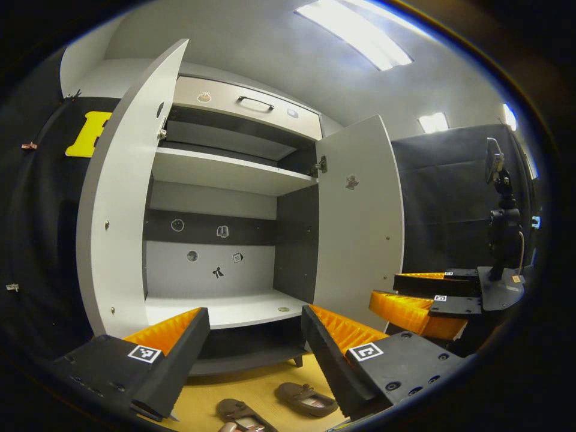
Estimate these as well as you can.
Kindly provide the distance between the black handle @ (255, 102) and the shoe cabinet @ (224, 174). Give it in cm.
Answer: 27.9 centimeters
the shoe cabinet @ (224, 174) vs the point at (406, 215), which is further away
Answer: the point at (406, 215)
So how far away from us is the black handle @ (255, 102) in this picture (cm)?
Answer: 49.5 centimeters
